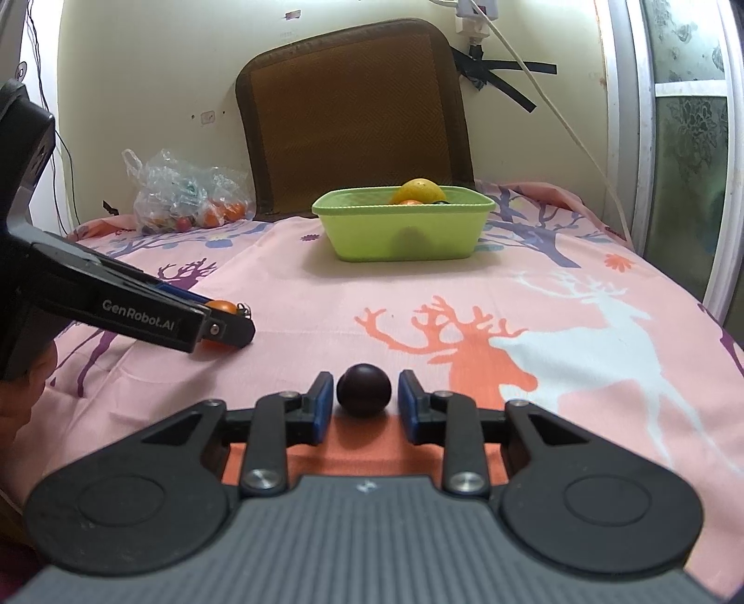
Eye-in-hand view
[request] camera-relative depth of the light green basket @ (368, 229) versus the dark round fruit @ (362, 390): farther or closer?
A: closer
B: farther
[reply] B
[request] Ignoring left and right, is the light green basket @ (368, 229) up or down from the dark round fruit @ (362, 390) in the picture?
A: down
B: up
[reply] B
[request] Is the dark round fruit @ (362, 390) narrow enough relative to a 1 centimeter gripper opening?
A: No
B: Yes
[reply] A
